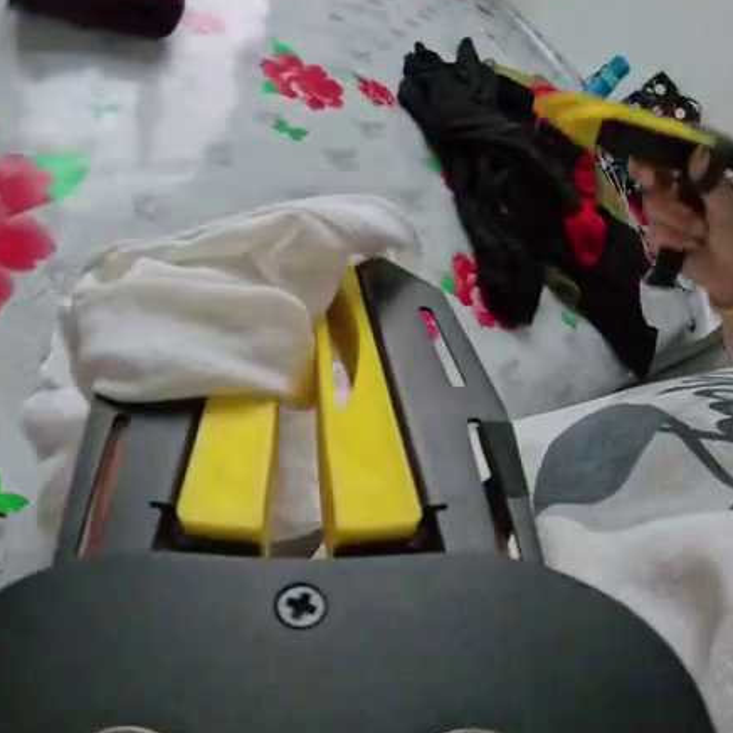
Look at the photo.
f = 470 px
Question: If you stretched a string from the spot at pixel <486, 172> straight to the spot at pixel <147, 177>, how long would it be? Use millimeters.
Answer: 618 millimeters.

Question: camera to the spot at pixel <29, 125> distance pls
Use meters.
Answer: 0.439 meters.

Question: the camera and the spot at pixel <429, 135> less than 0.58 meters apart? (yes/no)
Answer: No.

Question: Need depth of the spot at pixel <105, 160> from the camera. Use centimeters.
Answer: 48.6 centimeters.

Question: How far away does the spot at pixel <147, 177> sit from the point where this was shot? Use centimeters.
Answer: 51.3 centimeters.

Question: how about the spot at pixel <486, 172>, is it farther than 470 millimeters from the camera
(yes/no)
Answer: Yes.

